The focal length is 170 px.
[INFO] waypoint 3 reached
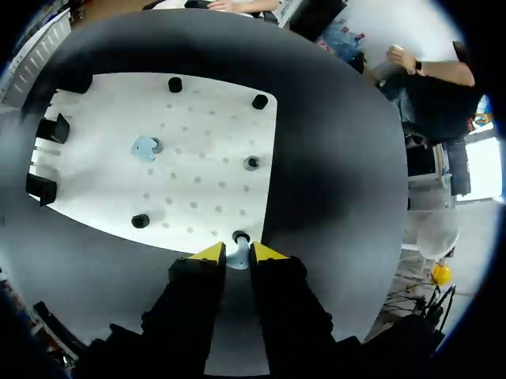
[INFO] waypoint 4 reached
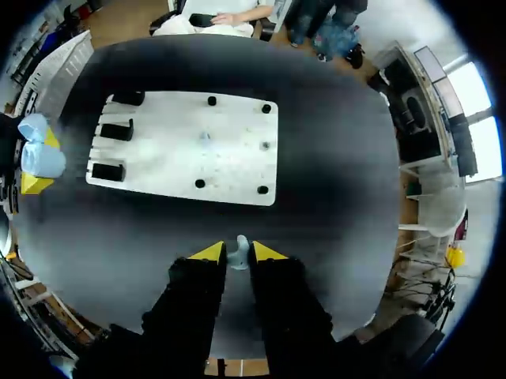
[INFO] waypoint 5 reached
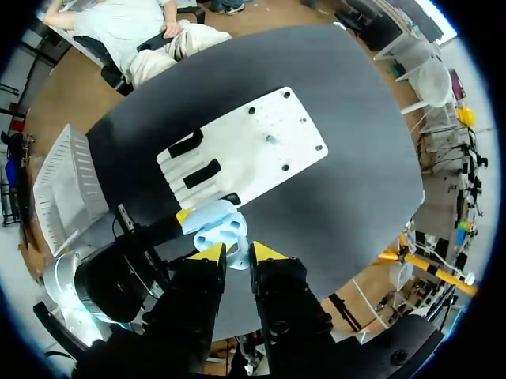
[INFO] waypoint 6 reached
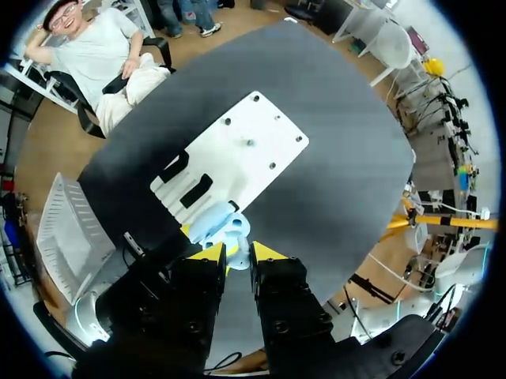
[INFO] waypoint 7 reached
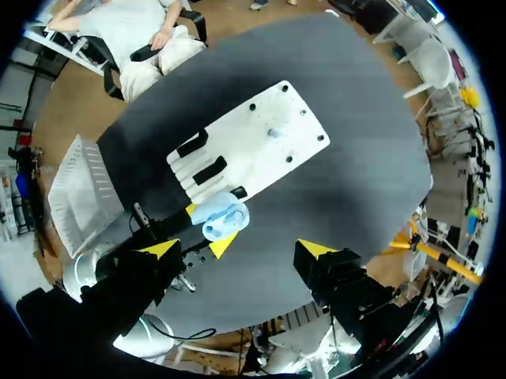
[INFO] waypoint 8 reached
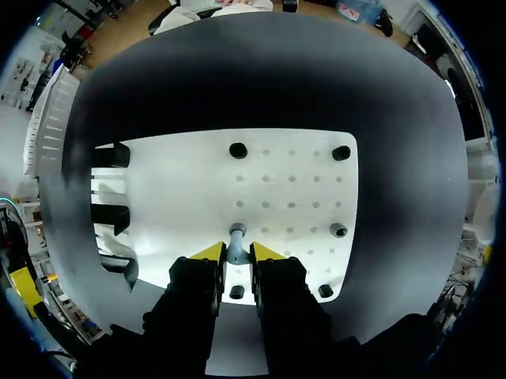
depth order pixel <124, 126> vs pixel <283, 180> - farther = pixel <124, 126>
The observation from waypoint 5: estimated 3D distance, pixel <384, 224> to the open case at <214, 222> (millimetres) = 452
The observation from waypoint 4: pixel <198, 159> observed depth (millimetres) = 213
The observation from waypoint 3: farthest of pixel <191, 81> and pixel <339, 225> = pixel <339, 225>
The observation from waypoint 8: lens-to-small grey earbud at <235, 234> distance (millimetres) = 111
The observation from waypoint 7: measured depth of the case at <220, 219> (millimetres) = 155
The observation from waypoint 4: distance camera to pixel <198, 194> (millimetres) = 210
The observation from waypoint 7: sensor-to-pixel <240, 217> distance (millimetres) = 155
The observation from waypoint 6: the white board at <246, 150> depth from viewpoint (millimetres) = 310
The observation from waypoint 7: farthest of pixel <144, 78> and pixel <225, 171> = pixel <144, 78>
